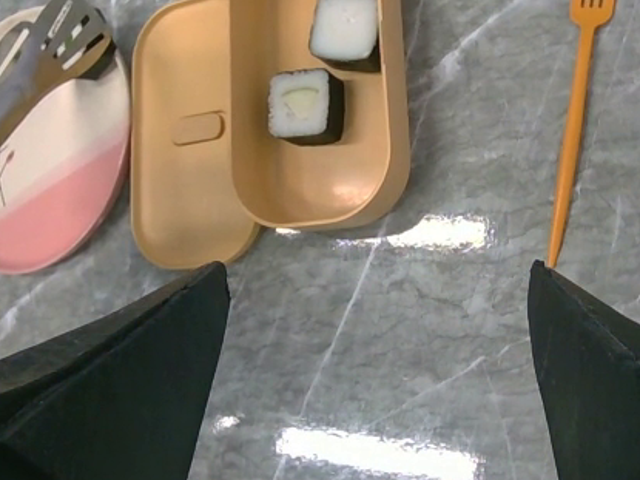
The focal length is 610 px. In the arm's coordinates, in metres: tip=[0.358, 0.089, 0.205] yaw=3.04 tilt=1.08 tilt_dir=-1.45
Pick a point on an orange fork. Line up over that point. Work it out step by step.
Orange fork: at (576, 98)
Spot straight below the gripper: (523, 291)
Error right in the image ≈ 0.032 m
Error up in the image ≈ 0.101 m
Image right, in the arm's axes = (cos(yaw), sin(yaw)) = (cos(3.04), sin(3.04)) = (-0.995, 0.101)
Image up, in the arm's axes = (-sin(yaw), cos(yaw)) = (-0.101, -0.995)
Move = error right × image right + error up × image up = 0.032 × (-0.995, 0.101) + 0.101 × (-0.101, -0.995) = (-0.042, -0.097) m
Goal = tip + move = (0.358, 0.089) + (-0.042, -0.097) = (0.316, -0.008) m
Distance to move = √((-0.042)² + (-0.097)²) = 0.106 m
Lined up already (within 0.02 m)? 0.106 ≥ 0.02, so no
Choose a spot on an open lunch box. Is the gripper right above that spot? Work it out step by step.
Open lunch box: at (327, 184)
Spot straight below the gripper: (523, 291)
Error right in the image ≈ -0.116 m
Error up in the image ≈ 0.065 m
Image right, in the arm's axes = (cos(yaw), sin(yaw)) = (cos(3.04), sin(3.04)) = (-0.995, 0.101)
Image up, in the arm's axes = (-sin(yaw), cos(yaw)) = (-0.101, -0.995)
Move = error right × image right + error up × image up = -0.116 × (-0.995, 0.101) + 0.065 × (-0.101, -0.995) = (0.109, -0.076) m
Goal = tip + move = (0.358, 0.089) + (0.109, -0.076) = (0.467, 0.013) m
Distance to move = √(0.109² + (-0.076)²) = 0.133 m
Lined up (within 0.02 m)? 0.133 ≥ 0.02, so no
